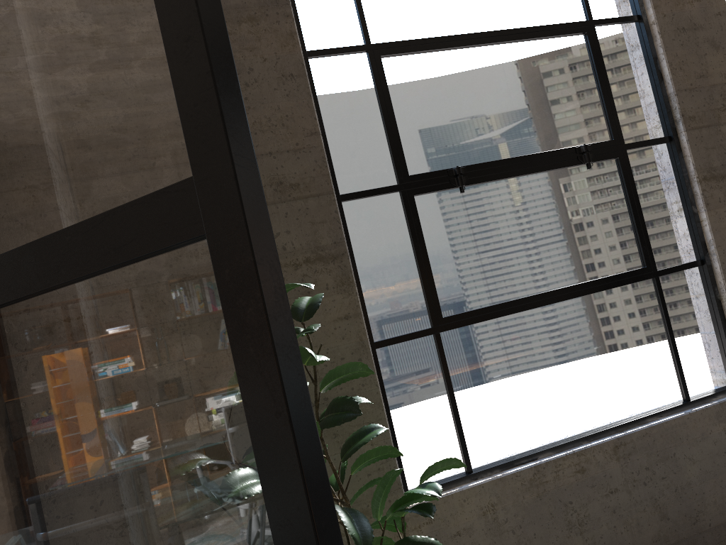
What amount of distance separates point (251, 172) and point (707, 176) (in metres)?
3.11

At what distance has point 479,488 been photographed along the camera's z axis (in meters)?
2.56

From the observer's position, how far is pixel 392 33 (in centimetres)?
276

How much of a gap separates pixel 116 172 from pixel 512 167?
8.09ft

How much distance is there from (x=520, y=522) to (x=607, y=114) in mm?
1907

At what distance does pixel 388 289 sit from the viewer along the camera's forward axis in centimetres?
263

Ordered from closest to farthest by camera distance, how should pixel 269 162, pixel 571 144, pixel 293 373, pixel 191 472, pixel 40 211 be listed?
pixel 293 373
pixel 191 472
pixel 40 211
pixel 269 162
pixel 571 144

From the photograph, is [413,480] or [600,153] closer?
[413,480]

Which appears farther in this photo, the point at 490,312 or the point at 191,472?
the point at 490,312

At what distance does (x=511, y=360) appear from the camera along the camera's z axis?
274 cm

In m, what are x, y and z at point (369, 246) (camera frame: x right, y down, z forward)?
(0.03, -0.11, 2.63)

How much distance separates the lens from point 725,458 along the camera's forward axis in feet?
9.51

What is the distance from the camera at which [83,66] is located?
0.59m

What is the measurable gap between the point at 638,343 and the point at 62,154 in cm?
283

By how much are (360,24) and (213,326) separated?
8.09ft

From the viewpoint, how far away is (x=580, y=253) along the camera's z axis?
2.89 metres

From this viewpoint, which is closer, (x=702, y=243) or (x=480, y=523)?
(x=480, y=523)

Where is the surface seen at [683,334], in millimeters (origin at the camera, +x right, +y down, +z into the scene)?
(1530, 296, 2998)

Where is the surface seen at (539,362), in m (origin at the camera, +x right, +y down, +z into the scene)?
(0.78, 0.40, 2.78)

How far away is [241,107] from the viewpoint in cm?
52

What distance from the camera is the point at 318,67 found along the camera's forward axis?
2.65 m

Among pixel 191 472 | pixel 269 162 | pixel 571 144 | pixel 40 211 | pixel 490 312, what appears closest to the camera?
pixel 191 472

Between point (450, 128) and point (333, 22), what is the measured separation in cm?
68
